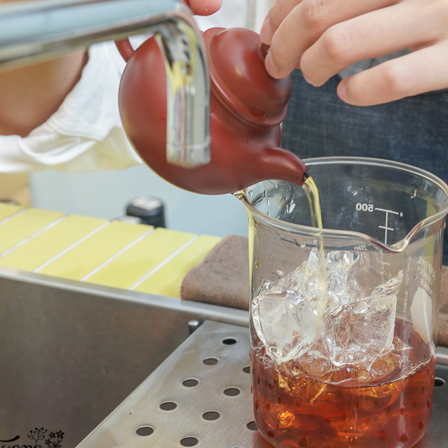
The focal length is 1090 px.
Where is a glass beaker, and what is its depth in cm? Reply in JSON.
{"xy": [346, 309], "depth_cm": 47.9}
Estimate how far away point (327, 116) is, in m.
0.814
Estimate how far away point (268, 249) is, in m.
0.492
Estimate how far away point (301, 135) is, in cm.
83.8
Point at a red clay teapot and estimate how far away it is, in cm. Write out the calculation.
Location: (228, 112)
Opposite edges: (116, 45), (305, 171)
Span in the image = √((305 − 116)² + (171 − 45)²) = 227 px
Real span ≈ 9.7 cm
Distance from the camera = focal length × real span / span in the image = 1090 × 9.7 / 227 = 46.6 cm
